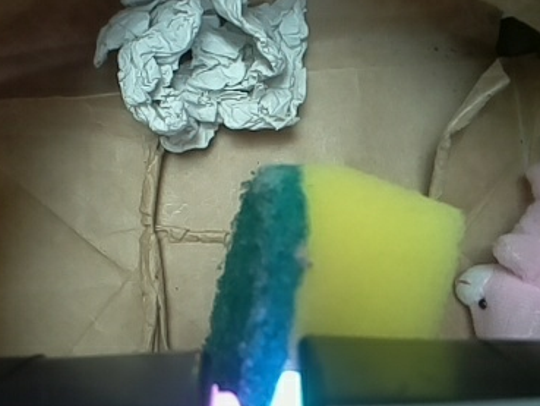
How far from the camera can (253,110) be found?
0.173 m

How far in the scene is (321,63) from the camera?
20.0cm

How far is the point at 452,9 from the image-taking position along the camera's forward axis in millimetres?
200

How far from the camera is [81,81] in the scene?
185 millimetres

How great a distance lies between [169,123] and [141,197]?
4.4 cm

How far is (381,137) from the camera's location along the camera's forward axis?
0.200m

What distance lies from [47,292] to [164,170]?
65mm

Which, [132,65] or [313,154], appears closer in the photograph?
[132,65]

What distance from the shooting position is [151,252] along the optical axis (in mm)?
184

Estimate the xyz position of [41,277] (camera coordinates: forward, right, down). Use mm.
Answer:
(180, -88, 29)

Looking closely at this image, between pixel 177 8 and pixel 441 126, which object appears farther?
pixel 441 126

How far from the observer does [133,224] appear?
18.4 cm

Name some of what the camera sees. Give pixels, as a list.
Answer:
- sponge (372,249)

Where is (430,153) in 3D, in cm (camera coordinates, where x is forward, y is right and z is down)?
(20.2, 6.6, -2.0)

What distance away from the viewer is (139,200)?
0.185 meters

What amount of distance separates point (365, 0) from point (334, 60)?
2.6 centimetres
